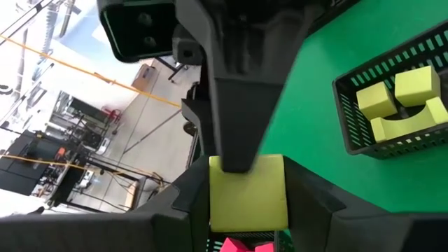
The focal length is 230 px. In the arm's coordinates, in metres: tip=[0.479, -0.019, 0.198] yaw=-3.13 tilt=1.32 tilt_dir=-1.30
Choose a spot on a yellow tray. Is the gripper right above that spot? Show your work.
Yellow tray: at (399, 105)
Where the gripper would land: below the image
Offset right in the image ≈ 0.086 m
Offset up in the image ≈ 0.144 m
Image right, in the arm's axes = (cos(yaw), sin(yaw)) = (cos(-3.13), sin(-3.13)) = (-1.000, -0.012)
Image up, in the arm's axes = (-sin(yaw), cos(yaw)) = (0.012, -1.000)
Move = offset right * image right + offset up * image up = 0.086 * (-1.000, -0.012) + 0.144 * (0.012, -1.000) = (-0.084, -0.145) m
Target = tip + move = (0.479, -0.019) + (-0.084, -0.145) = (0.395, -0.164) m
Distance to move = sqrt((-0.084)^2 + (-0.145)^2) = 0.168 m
Lined up (within 0.02 m)? 0.168 >= 0.02, so no
